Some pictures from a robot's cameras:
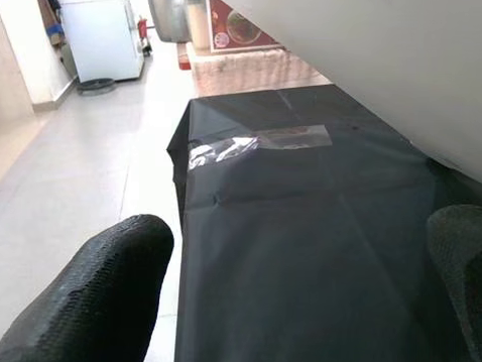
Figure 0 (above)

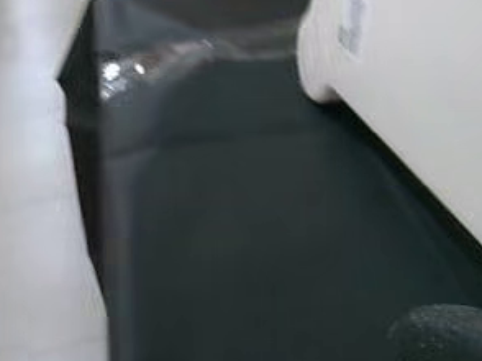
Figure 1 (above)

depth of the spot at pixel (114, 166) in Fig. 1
about 15.7 inches
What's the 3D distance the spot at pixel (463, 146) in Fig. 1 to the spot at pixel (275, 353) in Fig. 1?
about 4.7 inches
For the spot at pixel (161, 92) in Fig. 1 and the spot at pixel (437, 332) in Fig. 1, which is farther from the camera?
the spot at pixel (161, 92) in Fig. 1
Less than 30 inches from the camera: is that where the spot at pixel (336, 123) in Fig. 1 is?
yes
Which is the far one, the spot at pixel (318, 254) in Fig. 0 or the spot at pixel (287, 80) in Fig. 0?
the spot at pixel (287, 80) in Fig. 0
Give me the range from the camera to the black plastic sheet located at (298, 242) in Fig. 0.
about 13.5 inches
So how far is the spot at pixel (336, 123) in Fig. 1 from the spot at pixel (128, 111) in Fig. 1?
about 5.4 inches
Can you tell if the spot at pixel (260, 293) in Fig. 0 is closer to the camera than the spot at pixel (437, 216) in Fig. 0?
no
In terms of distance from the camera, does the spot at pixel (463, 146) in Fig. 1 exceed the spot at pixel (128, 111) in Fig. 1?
no
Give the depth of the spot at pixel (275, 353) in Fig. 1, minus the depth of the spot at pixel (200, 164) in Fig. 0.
-8.8 inches
